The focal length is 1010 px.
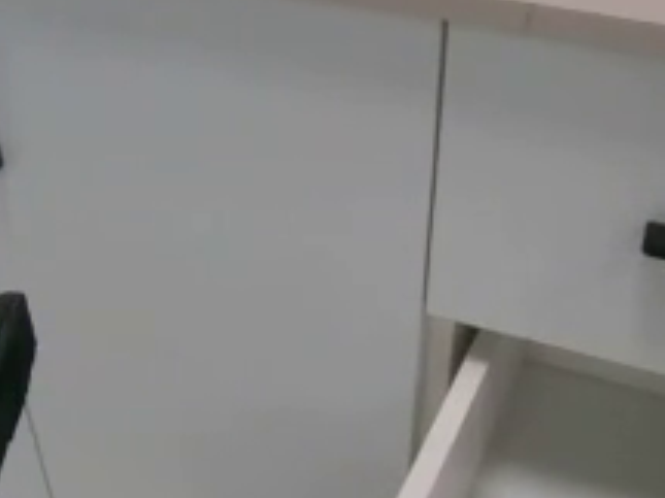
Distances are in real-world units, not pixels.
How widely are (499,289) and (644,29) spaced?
20.2cm

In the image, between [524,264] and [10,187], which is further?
[10,187]

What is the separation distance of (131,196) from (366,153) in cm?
19.7

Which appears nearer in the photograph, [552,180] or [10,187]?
[552,180]

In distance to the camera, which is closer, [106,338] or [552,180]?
[552,180]

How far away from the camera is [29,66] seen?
2.412 feet

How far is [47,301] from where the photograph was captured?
0.858 m

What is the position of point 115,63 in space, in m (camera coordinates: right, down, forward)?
(-0.145, -0.122, 0.704)

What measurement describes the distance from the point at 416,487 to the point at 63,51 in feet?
1.244

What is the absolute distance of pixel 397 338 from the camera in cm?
73.6

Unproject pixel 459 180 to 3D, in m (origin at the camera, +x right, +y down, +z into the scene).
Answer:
(0.080, -0.041, 0.649)

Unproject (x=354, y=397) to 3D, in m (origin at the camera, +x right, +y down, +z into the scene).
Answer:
(0.017, 0.117, 0.784)

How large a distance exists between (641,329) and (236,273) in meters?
0.295

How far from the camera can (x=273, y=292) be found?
2.484 feet

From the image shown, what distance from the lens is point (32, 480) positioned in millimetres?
1020

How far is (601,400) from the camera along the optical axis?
2.881 ft

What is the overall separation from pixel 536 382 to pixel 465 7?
16.44 inches

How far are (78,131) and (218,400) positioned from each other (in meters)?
0.246

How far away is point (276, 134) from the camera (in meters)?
0.683

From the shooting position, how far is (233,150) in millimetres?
703

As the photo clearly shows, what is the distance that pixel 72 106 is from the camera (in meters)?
0.738
